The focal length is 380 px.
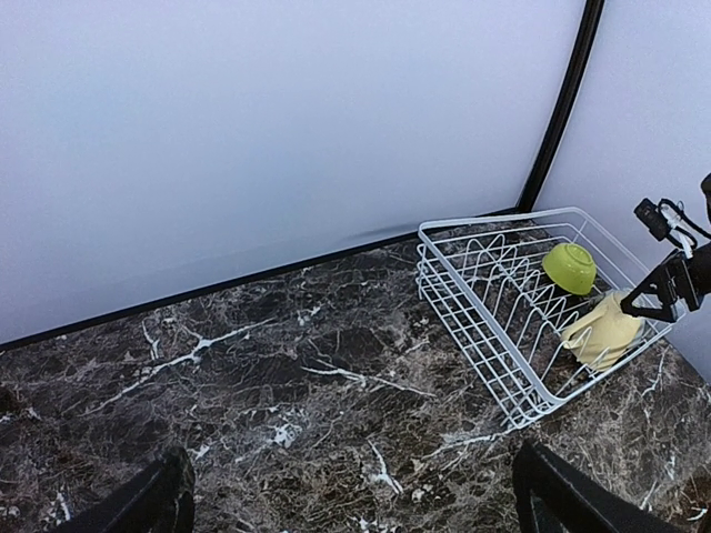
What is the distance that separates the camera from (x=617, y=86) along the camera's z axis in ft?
1.96

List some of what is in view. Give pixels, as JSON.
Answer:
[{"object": "rack", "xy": [478, 322]}]

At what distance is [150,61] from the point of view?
13.08 inches

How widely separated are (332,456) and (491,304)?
35.8 centimetres

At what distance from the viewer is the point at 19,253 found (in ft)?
1.20

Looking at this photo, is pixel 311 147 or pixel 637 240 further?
pixel 637 240

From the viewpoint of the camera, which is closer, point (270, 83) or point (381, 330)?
point (270, 83)

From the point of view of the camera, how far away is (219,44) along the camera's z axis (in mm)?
361

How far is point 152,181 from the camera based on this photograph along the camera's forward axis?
422 mm

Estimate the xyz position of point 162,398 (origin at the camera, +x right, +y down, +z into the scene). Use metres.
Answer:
(-0.216, 0.153, 0.396)

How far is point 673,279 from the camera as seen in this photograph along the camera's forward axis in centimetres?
32.5

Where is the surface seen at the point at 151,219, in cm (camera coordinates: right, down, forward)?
(-25.4, -6.3, 45.1)

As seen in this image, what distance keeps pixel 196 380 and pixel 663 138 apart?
909mm

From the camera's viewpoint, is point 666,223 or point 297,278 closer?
point 666,223

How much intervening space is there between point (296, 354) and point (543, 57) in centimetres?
71.9

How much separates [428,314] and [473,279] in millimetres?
126

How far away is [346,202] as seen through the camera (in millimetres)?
612

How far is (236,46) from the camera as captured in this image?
0.37 meters
